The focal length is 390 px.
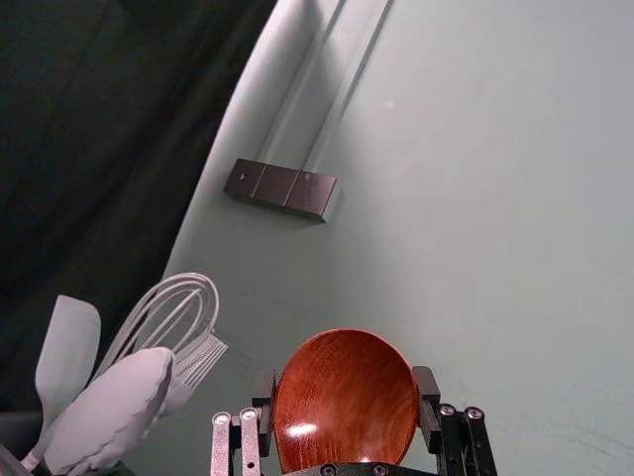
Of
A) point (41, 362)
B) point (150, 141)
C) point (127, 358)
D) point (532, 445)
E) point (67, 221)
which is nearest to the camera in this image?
point (127, 358)

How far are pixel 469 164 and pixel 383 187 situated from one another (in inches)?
6.37

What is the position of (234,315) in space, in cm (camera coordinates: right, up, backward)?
(-16.9, -15.9, -80.4)

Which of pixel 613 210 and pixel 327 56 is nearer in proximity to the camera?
pixel 613 210

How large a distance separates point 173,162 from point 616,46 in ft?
2.871

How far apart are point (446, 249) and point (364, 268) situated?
15.2 cm

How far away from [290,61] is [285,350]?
26.82 inches

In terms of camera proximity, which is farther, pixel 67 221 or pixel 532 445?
pixel 67 221

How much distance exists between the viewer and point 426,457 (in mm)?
606

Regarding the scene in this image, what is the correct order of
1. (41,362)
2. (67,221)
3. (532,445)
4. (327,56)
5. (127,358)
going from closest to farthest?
(127,358) → (41,362) → (532,445) → (67,221) → (327,56)

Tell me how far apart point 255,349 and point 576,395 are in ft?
1.765

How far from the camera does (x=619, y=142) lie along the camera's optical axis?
634 millimetres

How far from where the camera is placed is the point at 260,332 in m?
0.773

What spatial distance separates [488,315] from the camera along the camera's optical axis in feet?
2.081

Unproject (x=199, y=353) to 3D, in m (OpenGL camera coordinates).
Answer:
(-0.069, -0.067, -0.228)

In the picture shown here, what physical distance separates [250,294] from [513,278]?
49.2cm

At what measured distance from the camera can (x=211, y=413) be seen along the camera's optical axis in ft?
2.486

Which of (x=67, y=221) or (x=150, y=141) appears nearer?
(x=67, y=221)

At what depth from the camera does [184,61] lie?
2.781ft

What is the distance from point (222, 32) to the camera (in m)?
0.907

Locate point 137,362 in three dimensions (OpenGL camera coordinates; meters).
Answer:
(-0.087, -0.060, -0.189)

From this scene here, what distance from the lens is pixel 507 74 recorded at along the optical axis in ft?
2.427

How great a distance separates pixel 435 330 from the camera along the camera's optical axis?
2.156 feet
